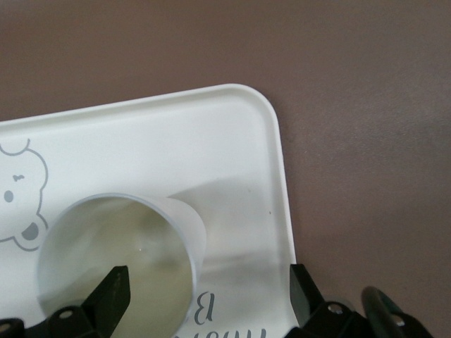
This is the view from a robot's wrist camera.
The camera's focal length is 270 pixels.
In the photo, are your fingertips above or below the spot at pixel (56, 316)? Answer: Above.
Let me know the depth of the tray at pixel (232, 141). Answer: 19.8 centimeters.
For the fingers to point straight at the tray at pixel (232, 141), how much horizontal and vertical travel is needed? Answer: Right by 1.5 centimeters, up by 7.6 centimeters.
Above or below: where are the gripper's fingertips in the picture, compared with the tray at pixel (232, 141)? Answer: Below.
